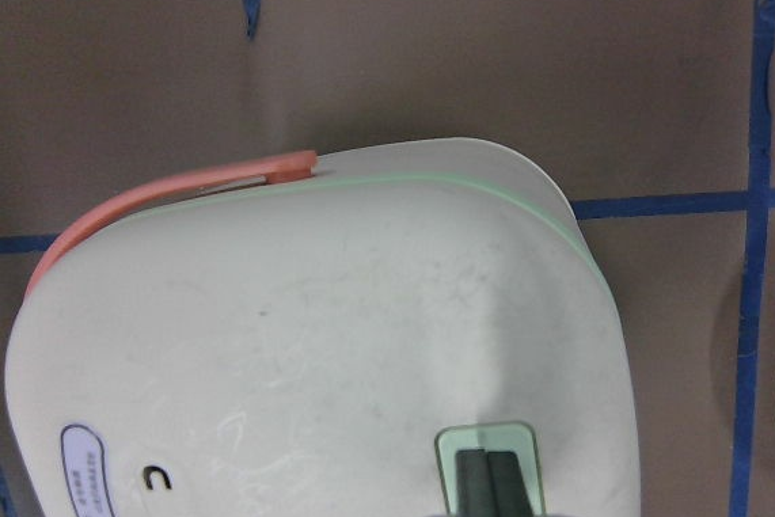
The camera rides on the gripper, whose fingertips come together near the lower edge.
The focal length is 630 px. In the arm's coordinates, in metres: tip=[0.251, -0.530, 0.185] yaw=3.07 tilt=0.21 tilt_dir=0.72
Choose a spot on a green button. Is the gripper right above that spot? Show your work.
Green button: at (486, 447)
Spot straight below the gripper: (512, 286)
Error right in the image ≈ 0.000 m
Error up in the image ≈ 0.012 m (measured parallel to the ground, though from here the point appears below the landing spot)
Image right, in the arm's axes = (cos(yaw), sin(yaw)) = (cos(3.07), sin(3.07)) = (-0.997, 0.072)
Image up, in the arm's axes = (-sin(yaw), cos(yaw)) = (-0.072, -0.997)
Move = error right * image right + error up * image up = 0.000 * (-0.997, 0.072) + 0.012 * (-0.072, -0.997) = (-0.001, -0.012) m
Target = tip + move = (0.251, -0.530) + (-0.001, -0.012) = (0.250, -0.542) m
Distance to move = sqrt((-0.001)^2 + (-0.012)^2) = 0.012 m
Lined up (within 0.02 m)? 0.012 < 0.02, so yes
